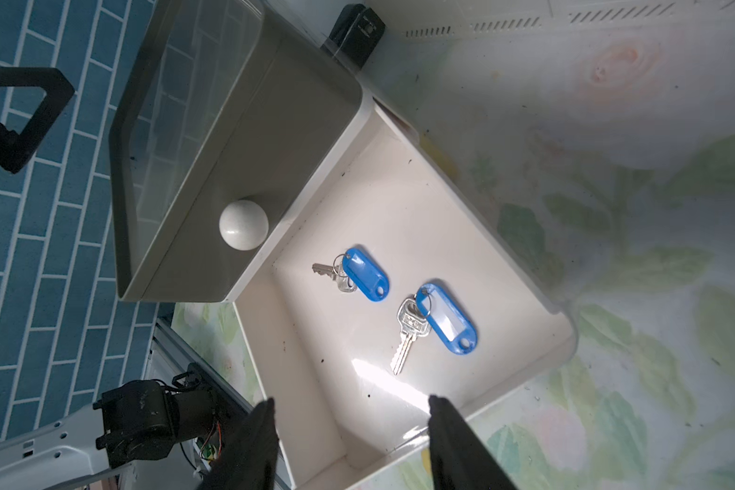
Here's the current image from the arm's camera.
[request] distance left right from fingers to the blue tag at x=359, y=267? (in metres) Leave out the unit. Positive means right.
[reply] 0.011
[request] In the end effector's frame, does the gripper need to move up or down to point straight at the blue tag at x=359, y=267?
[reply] down
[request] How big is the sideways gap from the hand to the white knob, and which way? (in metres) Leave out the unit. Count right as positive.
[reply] -0.061
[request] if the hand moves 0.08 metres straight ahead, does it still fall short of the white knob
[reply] yes
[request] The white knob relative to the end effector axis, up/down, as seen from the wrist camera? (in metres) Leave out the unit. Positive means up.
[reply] 0.010
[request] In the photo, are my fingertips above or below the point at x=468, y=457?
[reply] above
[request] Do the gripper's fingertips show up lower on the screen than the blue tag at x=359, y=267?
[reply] yes
